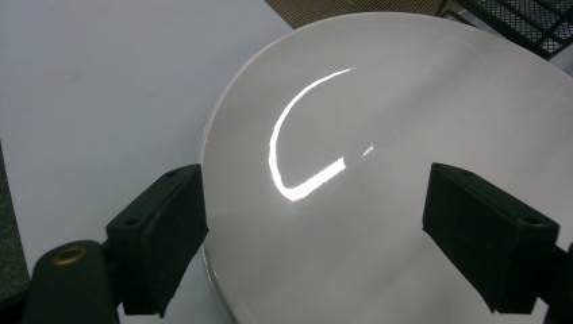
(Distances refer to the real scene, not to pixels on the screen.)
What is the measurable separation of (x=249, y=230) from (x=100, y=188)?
0.272ft

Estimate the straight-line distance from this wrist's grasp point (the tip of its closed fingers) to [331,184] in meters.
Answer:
0.039

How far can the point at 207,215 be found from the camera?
0.384 ft

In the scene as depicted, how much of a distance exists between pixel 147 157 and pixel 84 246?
10.4cm

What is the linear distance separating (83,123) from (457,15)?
253mm

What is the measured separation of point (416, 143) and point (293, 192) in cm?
7.6

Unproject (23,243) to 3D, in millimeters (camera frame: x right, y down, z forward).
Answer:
(-122, 38, 135)

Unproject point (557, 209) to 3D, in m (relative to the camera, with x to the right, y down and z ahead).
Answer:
(0.127, 0.023, 0.135)

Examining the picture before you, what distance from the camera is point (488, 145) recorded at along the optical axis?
16.0 centimetres

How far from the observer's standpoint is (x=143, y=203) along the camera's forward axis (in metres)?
0.072

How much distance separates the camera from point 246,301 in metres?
0.114

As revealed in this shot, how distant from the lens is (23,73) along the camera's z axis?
7.25 inches

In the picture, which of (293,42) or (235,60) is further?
(235,60)

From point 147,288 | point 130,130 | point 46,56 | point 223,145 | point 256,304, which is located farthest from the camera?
point 46,56

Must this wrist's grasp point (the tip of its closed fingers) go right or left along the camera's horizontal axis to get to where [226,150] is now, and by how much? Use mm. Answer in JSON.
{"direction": "left", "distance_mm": 39}

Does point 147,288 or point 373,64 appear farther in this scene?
point 373,64

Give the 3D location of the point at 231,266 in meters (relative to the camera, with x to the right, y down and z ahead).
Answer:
(-0.022, 0.043, 0.120)

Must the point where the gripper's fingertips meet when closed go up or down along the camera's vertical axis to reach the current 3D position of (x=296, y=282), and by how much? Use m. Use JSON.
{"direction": "down", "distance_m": 0.045}

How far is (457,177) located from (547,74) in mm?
131

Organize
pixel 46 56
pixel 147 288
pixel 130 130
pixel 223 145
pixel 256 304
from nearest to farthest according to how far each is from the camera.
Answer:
pixel 147 288
pixel 256 304
pixel 223 145
pixel 130 130
pixel 46 56

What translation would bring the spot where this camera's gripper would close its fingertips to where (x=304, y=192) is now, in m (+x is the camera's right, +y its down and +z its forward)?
(-0.001, 0.009, 0.033)

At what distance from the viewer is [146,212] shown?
0.068 metres

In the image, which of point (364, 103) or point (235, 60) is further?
point (235, 60)

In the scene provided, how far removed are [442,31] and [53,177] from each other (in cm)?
23.1

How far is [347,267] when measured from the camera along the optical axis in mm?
122

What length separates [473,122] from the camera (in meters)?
0.165

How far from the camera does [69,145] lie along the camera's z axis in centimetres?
16.1
